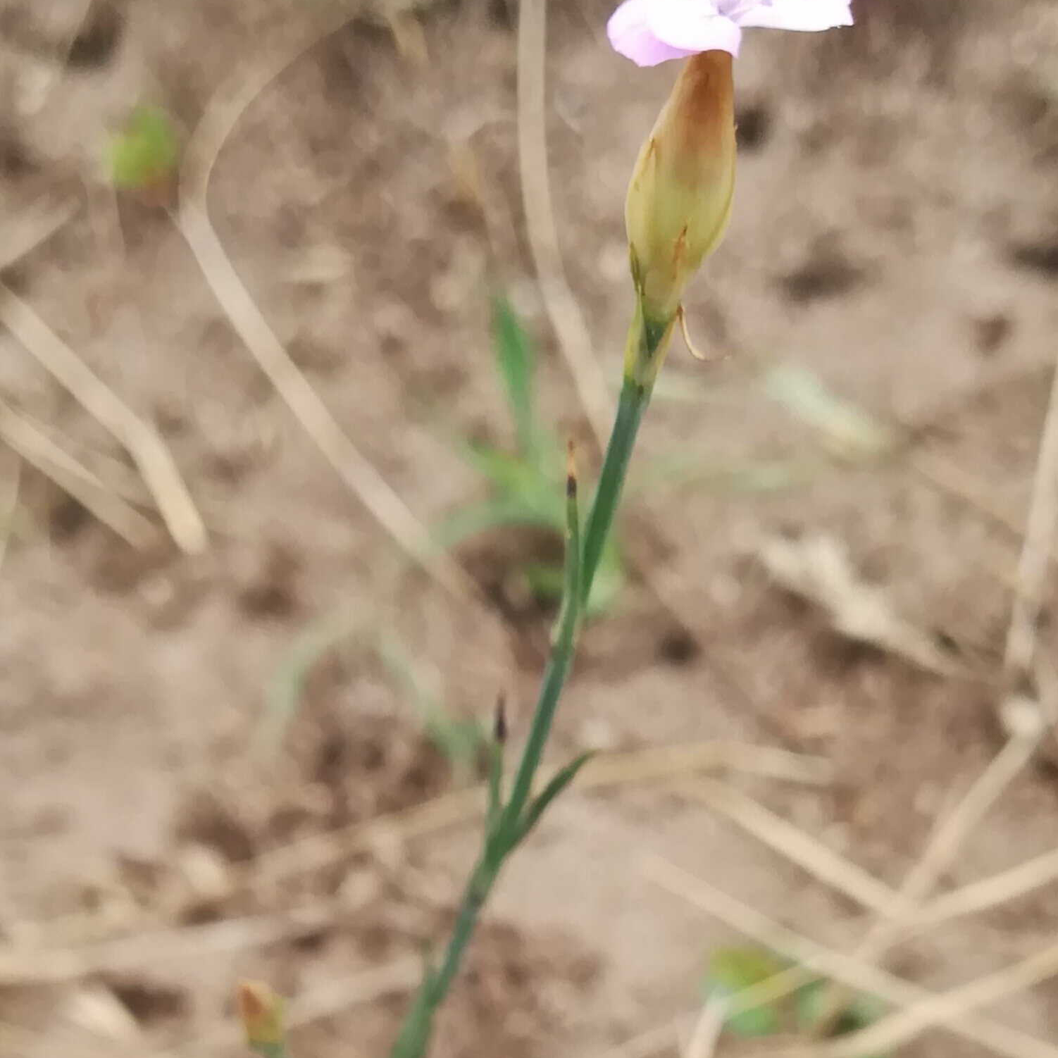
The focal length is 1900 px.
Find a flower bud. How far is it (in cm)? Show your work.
Location: (682, 191)
Edges: (632, 370), (713, 51)
Size in pixels = sqrt((713 - 632)**2 + (370 - 51)**2) = 329 px
Physical size ~ 1.4 cm
Distance from the camera = focal length * physical size / size in pixels = 1900 * 1.4 / 329 = 8.1 cm
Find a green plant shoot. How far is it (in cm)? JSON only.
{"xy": [519, 781], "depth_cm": 9.7}
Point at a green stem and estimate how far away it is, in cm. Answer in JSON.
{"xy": [475, 884], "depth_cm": 10.4}
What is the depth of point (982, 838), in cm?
16.4
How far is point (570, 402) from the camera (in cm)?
17.9
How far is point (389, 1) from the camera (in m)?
0.186
